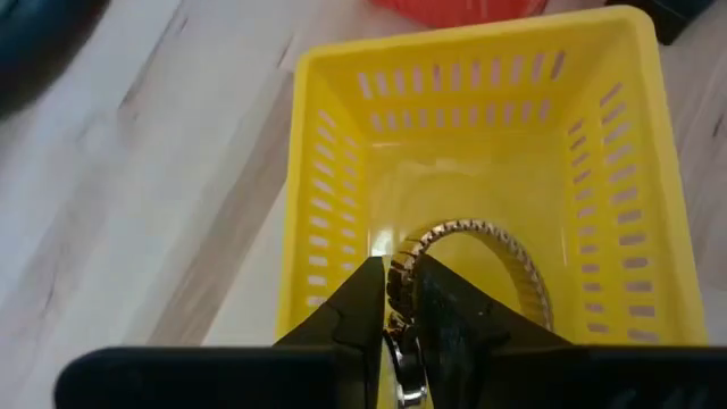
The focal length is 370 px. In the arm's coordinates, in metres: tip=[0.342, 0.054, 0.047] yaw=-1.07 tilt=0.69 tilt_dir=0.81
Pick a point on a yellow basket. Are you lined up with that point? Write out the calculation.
Yellow basket: at (329, 159)
Spot straight below the gripper: (421, 288)
Error right in the picture ≈ -0.029 m
Error up in the picture ≈ 0.048 m
Picture right, in the arm's axes = (cos(yaw), sin(yaw)) = (cos(-1.07), sin(-1.07)) = (0.480, -0.877)
Picture up, in the arm's axes = (-sin(yaw), cos(yaw)) = (0.877, 0.480)
Move = error right × picture right + error up × picture up = -0.029 × (0.480, -0.877) + 0.048 × (0.877, 0.480) = (0.028, 0.048) m
Target = tip + move = (0.342, 0.054) + (0.028, 0.048) = (0.370, 0.102) m
Distance to move = √(0.028² + 0.048²) = 0.056 m
Lined up (within 0.02 m)? 0.056 ≥ 0.02, so no
